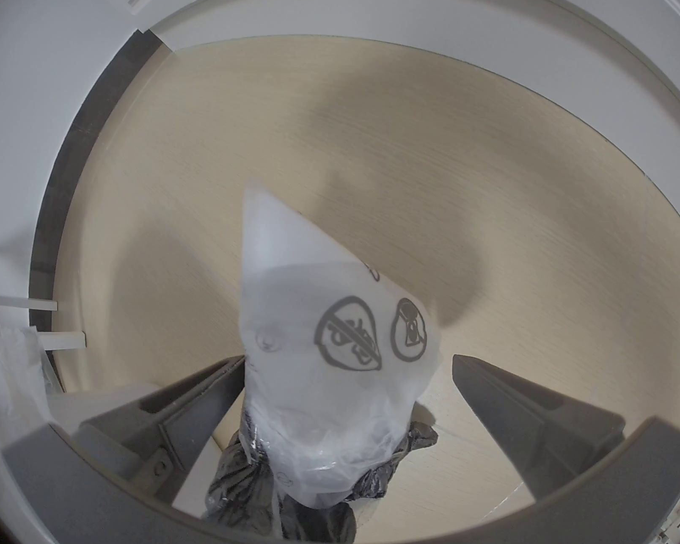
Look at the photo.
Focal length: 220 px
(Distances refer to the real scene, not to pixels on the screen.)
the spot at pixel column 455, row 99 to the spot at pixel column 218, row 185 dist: 20.8 centimeters
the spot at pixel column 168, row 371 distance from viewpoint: 17.8 centimeters
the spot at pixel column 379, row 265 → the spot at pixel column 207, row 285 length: 13.8 centimeters
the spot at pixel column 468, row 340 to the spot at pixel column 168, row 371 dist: 26.2 centimeters
